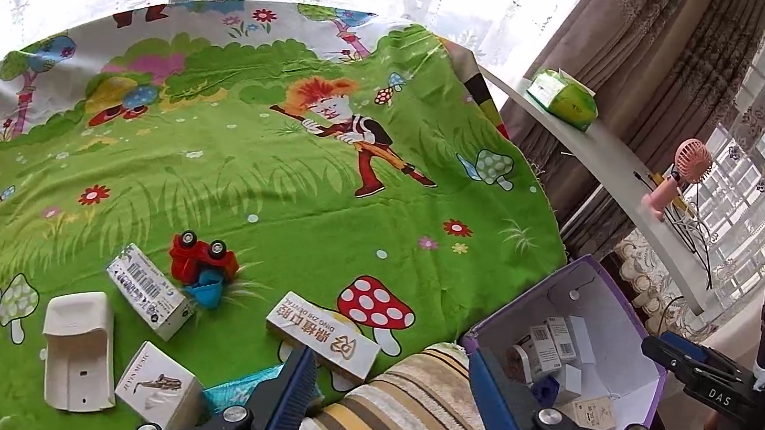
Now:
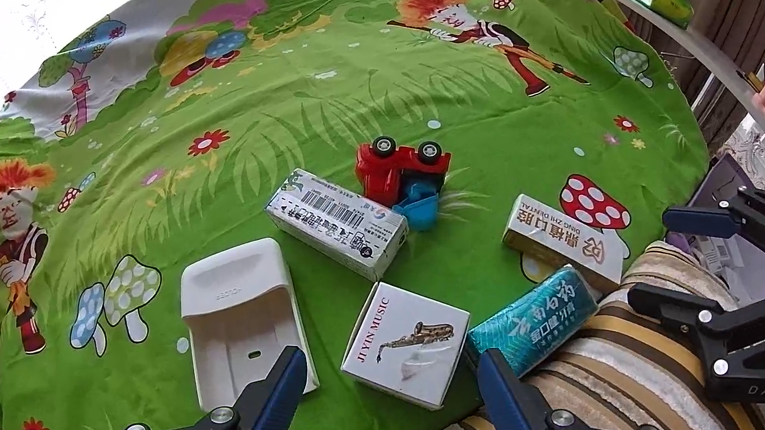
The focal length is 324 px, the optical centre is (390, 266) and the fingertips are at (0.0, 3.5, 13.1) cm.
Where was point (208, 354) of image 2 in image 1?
[56, 365]
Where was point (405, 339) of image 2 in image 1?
[151, 383]
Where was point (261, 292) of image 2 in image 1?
[88, 330]
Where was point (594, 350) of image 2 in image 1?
[306, 429]
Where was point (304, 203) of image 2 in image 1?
[128, 272]
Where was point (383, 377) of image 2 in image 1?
[135, 403]
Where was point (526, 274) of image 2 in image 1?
[280, 357]
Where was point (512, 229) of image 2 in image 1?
[269, 320]
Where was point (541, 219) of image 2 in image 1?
[298, 315]
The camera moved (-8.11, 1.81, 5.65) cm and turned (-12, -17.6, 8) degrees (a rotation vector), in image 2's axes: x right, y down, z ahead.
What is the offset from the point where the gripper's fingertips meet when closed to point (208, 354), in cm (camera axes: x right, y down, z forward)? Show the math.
Same point in image 1: (56, 365)
Lens distortion: too large to triangulate
Estimated depth ≈ 14.8 cm
Right of the camera ≈ -9.7 cm
Down from the camera ≈ 4.7 cm
Offset = (right, down, depth) − fingertips = (-9.7, 4.7, 14.8) − (0.0, 3.5, 13.1) = (-9.7, 1.2, 1.7) cm
Between the fingers? no
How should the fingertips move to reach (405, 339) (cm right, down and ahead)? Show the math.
Same point in image 1: (151, 383)
Lens distortion: too large to triangulate
Estimated depth ≈ 12.1 cm
Right of the camera = (x − centre x) × depth ÷ focal length = (405 − 390) × 12.1 ÷ 324 = 0.6 cm
Down from the camera = (y − centre y) × depth ÷ focal length = (339 − 266) × 12.1 ÷ 324 = 2.7 cm
Offset = (right, down, depth) − fingertips = (0.6, 2.7, 12.1) − (0.0, 3.5, 13.1) = (0.6, -0.8, -1.0) cm
Between the fingers? yes
